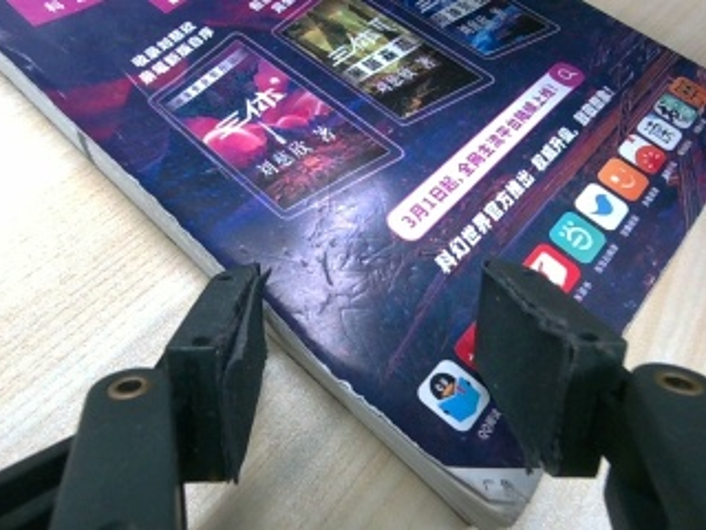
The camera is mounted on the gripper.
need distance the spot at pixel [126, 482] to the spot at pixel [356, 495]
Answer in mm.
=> about 64 millimeters
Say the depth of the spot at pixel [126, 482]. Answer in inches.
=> about 1.9 inches
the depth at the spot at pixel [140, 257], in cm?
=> about 12.0 centimeters
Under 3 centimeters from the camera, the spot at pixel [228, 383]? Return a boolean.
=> false
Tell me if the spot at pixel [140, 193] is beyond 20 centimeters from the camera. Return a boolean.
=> false
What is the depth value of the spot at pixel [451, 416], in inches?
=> about 3.6 inches
